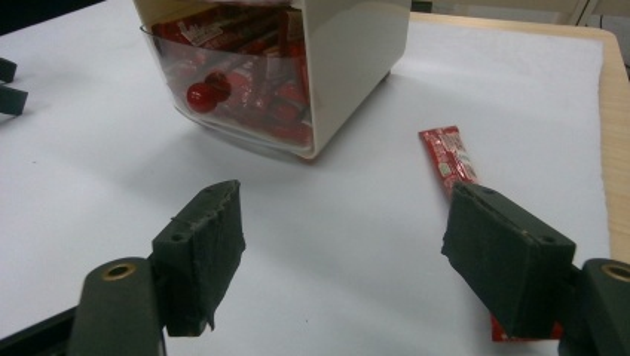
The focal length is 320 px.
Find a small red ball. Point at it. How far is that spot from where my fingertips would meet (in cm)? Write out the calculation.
Where the fingertips would meet: pixel (340, 196), depth ≈ 11.2 cm
Small red ball: pixel (199, 95), depth ≈ 17.8 cm
Forward = object depth - fingertip depth = 17.8 - 11.2 = 6.6 cm
Right of the fingertips ≈ -7.2 cm
Down from the fingertips ≈ -5.2 cm
Distance = √(forward² + right² + down²) = √(6.6² + (-7.2)² + (-5.2)²) = 11.1 cm
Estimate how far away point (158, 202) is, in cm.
20.4
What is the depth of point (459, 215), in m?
0.090
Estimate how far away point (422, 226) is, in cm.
17.7
